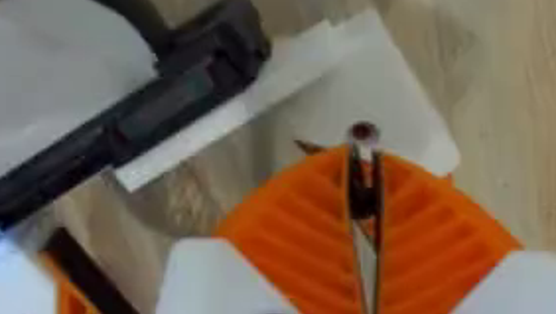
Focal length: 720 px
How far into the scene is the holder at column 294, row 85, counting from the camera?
0.205 m.
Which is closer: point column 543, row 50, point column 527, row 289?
Point column 527, row 289.
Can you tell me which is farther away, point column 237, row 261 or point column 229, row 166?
Point column 229, row 166.
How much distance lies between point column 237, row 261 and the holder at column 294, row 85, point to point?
0.066 m.
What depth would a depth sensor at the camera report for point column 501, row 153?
0.405 m.
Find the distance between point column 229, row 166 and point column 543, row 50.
0.188 m.
